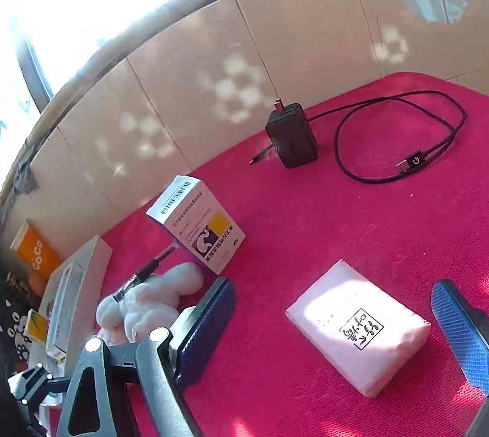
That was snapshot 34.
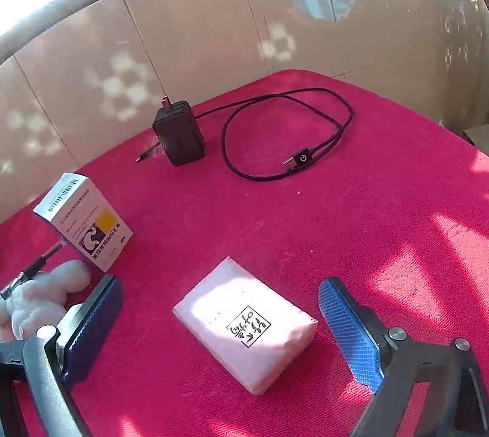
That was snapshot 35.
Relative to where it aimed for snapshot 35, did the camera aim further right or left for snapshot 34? Left.
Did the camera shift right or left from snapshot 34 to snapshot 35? Right.
